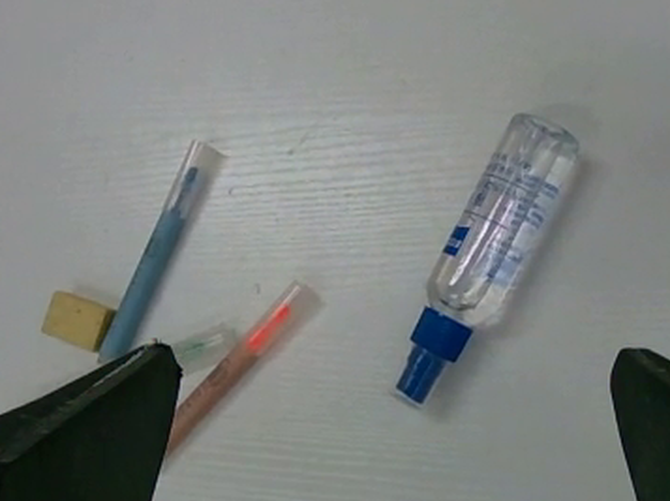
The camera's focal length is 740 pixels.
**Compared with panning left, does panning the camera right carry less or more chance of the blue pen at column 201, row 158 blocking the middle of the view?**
less

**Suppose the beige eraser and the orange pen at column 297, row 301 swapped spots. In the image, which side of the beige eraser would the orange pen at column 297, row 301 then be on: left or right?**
left

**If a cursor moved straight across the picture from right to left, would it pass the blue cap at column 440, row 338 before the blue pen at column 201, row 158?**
yes

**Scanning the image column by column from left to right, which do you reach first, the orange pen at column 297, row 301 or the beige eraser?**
the beige eraser

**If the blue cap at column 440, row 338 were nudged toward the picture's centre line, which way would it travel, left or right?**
left

